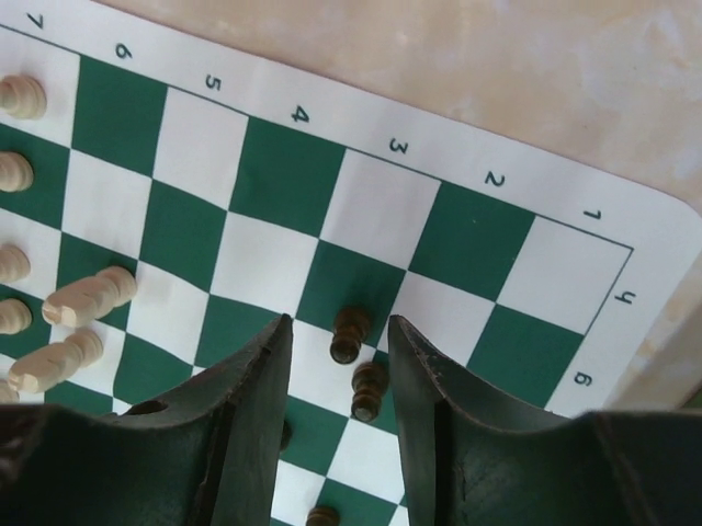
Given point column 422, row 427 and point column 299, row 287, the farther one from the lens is point column 299, row 287.
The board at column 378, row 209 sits 16 cm from the camera.
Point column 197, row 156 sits 17 cm from the camera.
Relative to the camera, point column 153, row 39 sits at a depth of 16 cm.
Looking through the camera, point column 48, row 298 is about 16 cm away.
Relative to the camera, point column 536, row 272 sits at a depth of 16 cm.
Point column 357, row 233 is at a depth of 17 cm.
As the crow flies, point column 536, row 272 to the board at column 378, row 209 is 6 cm.
